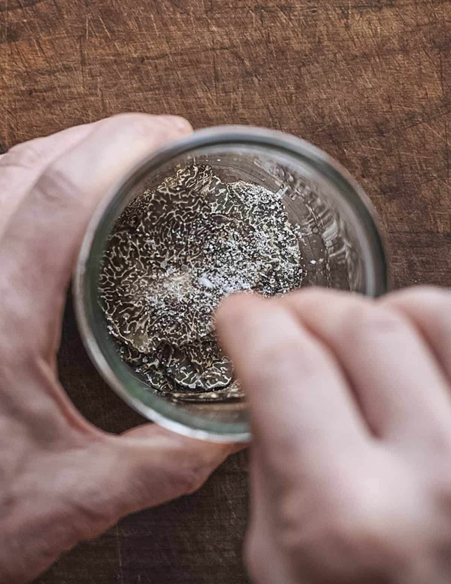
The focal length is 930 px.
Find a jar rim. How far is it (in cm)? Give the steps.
Position in the image: (133, 179)
Opposite edges: (109, 385), (308, 142)
Size in pixels = √((308 − 109)² + (385 − 142)²) = 314 px
True size ≈ 8.2 cm
Depth = focal length × true size / size in pixels = 930 × 8.2 / 314 = 24.3 cm
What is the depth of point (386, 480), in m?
0.182
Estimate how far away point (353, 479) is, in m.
0.183
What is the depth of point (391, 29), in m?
0.304
